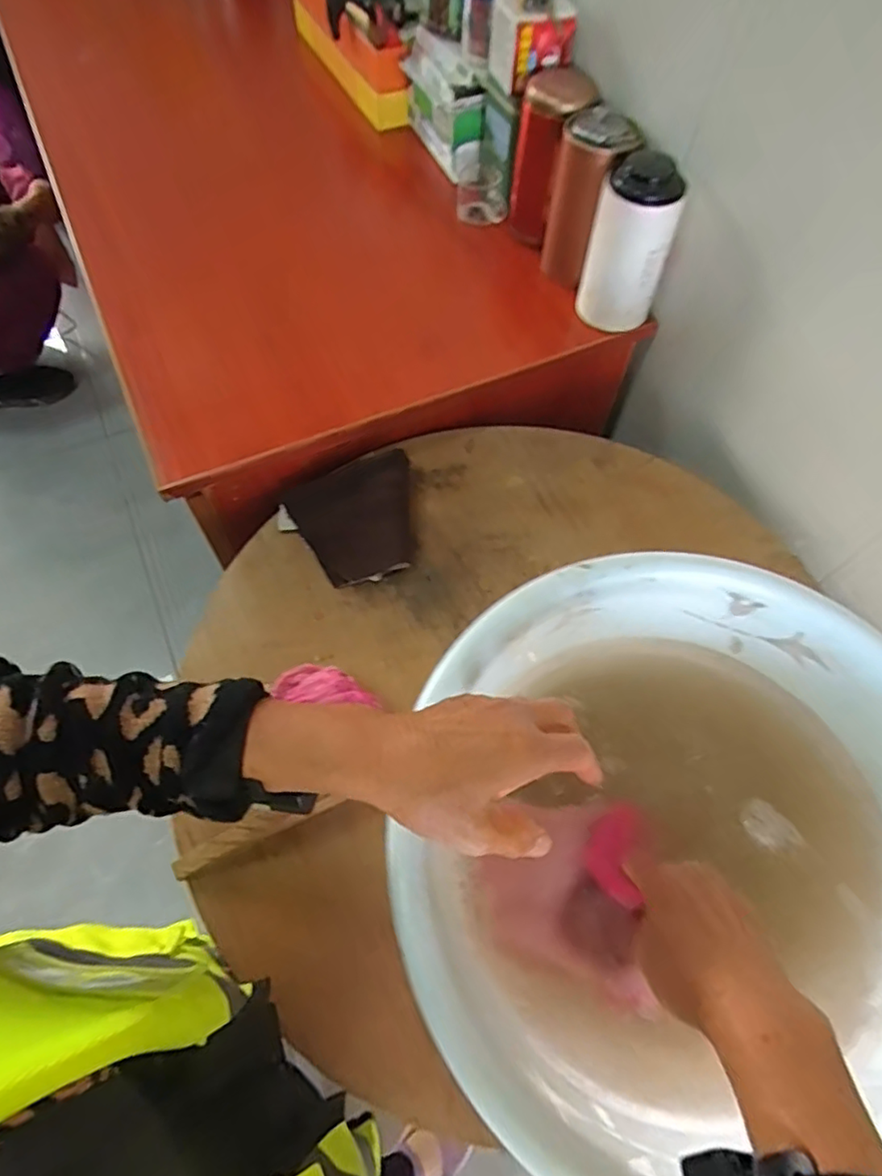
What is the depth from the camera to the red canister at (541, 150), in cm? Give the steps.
Edges: (581, 69), (514, 236)
Actual size across the view ≈ 21.8 cm
Size in pixels = √((581 - 514)² + (236 - 69)²) = 180 px
Focal length ≈ 620 px
Distance = focal length × actual size / size in pixels = 620 × 21.8 / 180 = 75.1 cm
